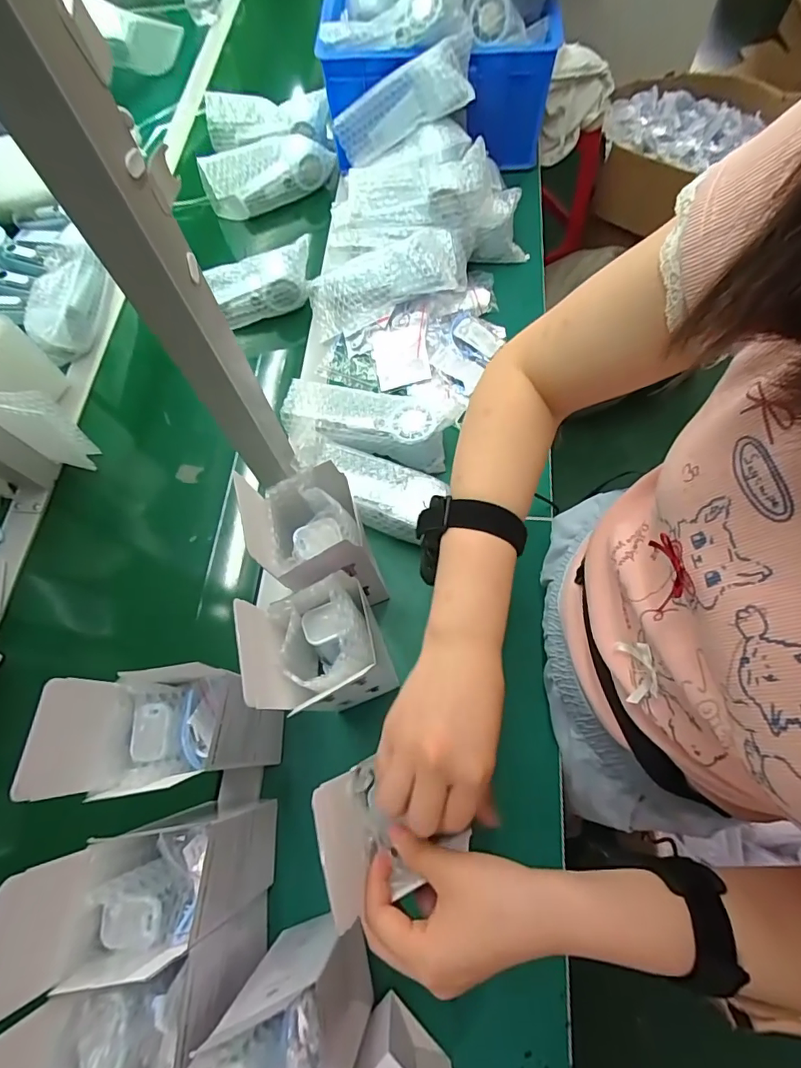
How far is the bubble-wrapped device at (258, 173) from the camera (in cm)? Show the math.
Edge pixels: (205, 195), (336, 156)
Real size ≈ 22.2 cm
Size in pixels = √((336 - 205)² + (195 - 156)²) = 137 px
Focal length ≈ 480 px
Distance from the camera = focal length · real size / size in pixels = 480 · 22.2 / 137 = 77.8 cm
